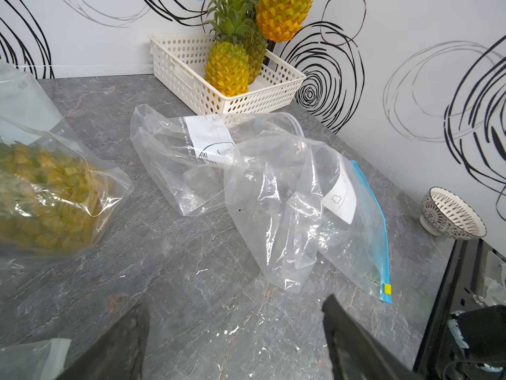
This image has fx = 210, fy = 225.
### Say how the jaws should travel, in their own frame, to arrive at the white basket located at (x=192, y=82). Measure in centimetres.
8.3 centimetres left, 7.9 centimetres up, 41.4 centimetres forward

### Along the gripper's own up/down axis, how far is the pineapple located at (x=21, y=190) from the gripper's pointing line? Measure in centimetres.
1.2 centimetres up

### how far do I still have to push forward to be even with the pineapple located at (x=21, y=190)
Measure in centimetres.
9.1 centimetres

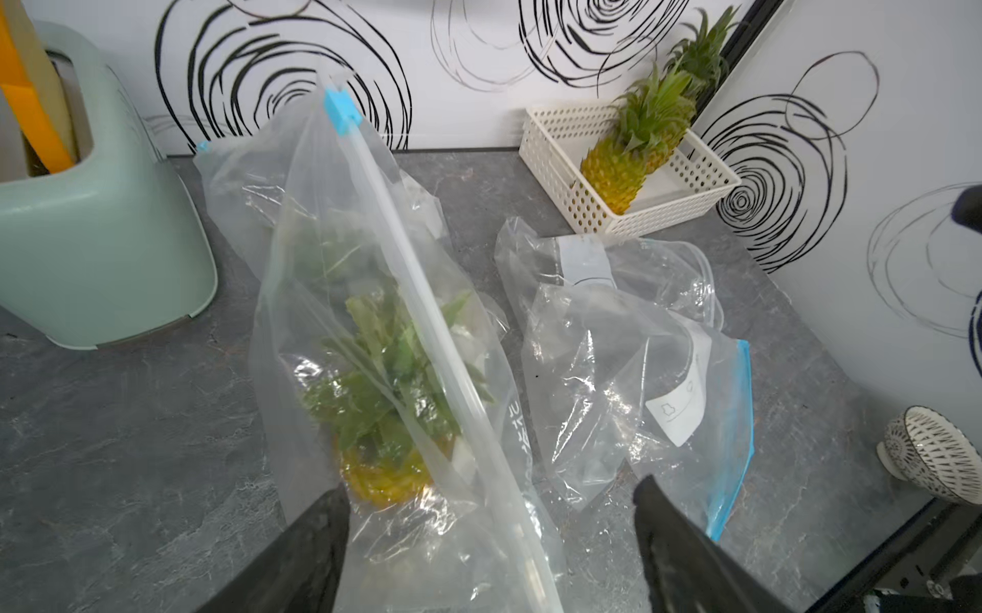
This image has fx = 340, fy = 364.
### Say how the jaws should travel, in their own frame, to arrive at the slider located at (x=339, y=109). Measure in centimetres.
5.7 centimetres left, 9.3 centimetres up, 8.7 centimetres forward

